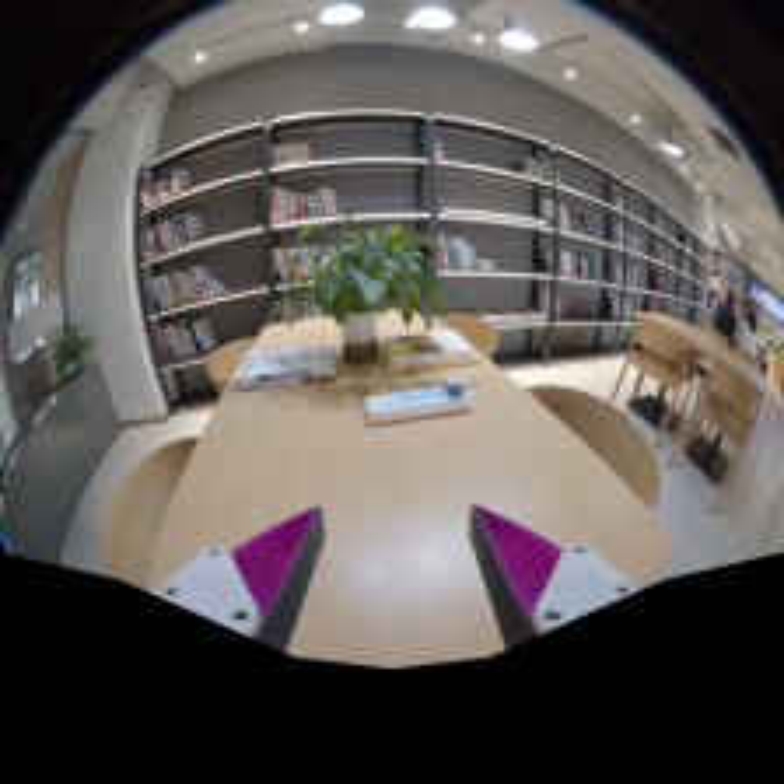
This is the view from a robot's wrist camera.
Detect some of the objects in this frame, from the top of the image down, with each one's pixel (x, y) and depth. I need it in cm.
- stacked book: [285, 152], 146.5 cm
- stacked book: [285, 204], 165.0 cm
- stacked book: [176, 232], 150.7 cm
- stacked book: [456, 253], 206.0 cm
- stacked book: [166, 292], 169.3 cm
- wooden chair: [481, 334], 114.8 cm
- stacked book: [190, 337], 189.6 cm
- stacked book: [446, 348], 74.4 cm
- wooden chair: [222, 362], 98.0 cm
- stacked book: [257, 369], 69.6 cm
- small blue toy: [456, 386], 55.1 cm
- white power strip: [418, 404], 53.9 cm
- wooden chair: [593, 421], 59.4 cm
- wooden table: [397, 579], 27.8 cm

